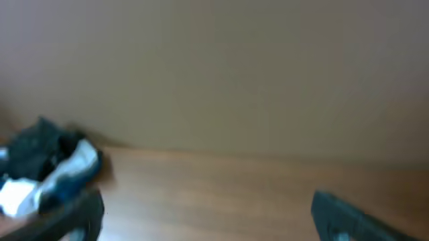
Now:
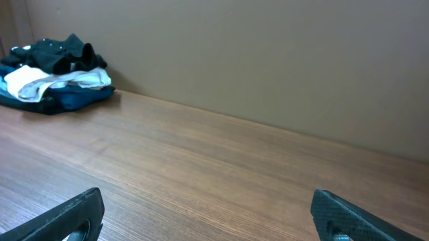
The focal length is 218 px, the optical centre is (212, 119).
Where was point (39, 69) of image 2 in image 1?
[24, 179]
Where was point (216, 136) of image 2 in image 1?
[212, 194]
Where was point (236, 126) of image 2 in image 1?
[228, 170]
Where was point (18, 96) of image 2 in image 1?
[16, 216]
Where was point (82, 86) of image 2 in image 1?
[71, 176]
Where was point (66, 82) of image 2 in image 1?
[54, 180]
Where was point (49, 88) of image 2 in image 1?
[42, 193]
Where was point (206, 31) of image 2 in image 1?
[172, 89]
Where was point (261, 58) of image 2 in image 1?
[235, 105]
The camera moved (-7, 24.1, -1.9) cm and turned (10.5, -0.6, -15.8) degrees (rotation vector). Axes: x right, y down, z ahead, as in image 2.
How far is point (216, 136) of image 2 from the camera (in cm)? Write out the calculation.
In image 1: (212, 194)
Lens distortion: small
Without the rotation = (212, 194) rotated by (-10.5, 0.6, 15.8) degrees = (186, 239)
Disparity in y = 239 - 136 = 103 px
Pixels from centre = 239 - 119 = 120 px
Depth = (focal length * move down - pixels from centre * move ahead) / disparity = (218 * 24.1 - 120 * (-1.9)) / 103 = (5253.8 - (-228)) / 103 = 5481.8 / 103 = 53.2 cm
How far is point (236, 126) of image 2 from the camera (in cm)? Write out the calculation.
In image 1: (228, 170)
Lens distortion: small
Without the rotation = (228, 170) rotated by (-10.5, 0.6, 15.8) degrees = (210, 217)
Disparity in y = 217 - 126 = 91 px
Pixels from centre = 217 - 119 = 98 px
Depth = (focal length * move down - pixels from centre * move ahead) / disparity = (218 * 24.1 - 98 * (-1.9)) / 91 = (5253.8 - (-186.2)) / 91 = 5440 / 91 = 59.8 cm
